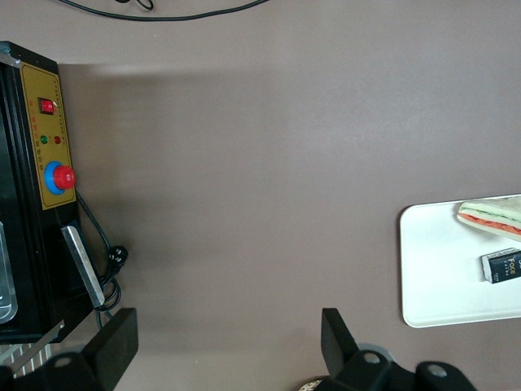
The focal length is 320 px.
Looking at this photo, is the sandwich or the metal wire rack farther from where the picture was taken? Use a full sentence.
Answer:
Of the two, the sandwich and the metal wire rack, the farther is the sandwich.
